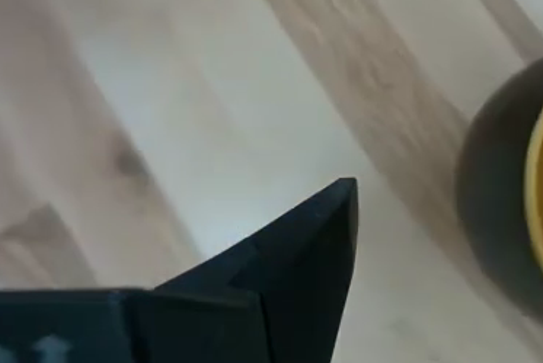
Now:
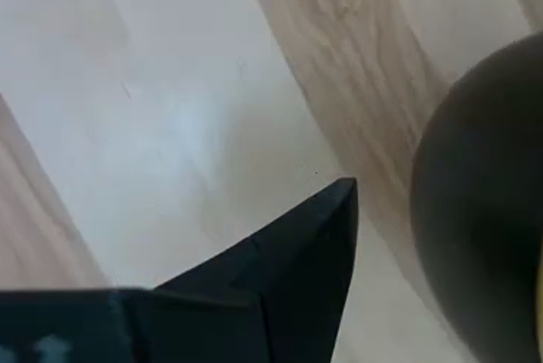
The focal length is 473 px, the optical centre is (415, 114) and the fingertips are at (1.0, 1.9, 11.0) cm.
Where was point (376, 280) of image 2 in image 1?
[442, 291]
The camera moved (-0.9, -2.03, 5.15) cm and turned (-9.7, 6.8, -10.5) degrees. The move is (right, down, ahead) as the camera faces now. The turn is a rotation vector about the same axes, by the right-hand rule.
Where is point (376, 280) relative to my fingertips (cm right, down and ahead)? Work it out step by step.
In image 1: (442, 291)
Lens distortion: small
Corrected for the turn = (442, 291) rotated by (9.7, -6.8, 10.5) degrees = (362, 202)
Parallax in y = 202 - 280 = -78 px
Pixels from centre = 202 - 114 = 88 px
Depth = (focal length * move down - pixels from centre * move ahead) / parallax = (473 * (-2.03) - 88 * 5.15) / (-78) = (-960.19 - 453.2) / (-78) = -1413.39 / (-78) = 18.1 cm
Right of the camera = (x - centre x) * depth / focal length = (376 - 415) * 18.1 / 473 = -1.5 cm
Down from the camera = (y - centre y) * depth / focal length = (280 - 114) * 18.1 / 473 = 6.4 cm
Offset = (right, down, depth) - fingertips = (-1.5, 6.4, 18.1) - (1.0, 1.9, 11.0) = (-2.5, 4.5, 7.1) cm
Between the fingers? no
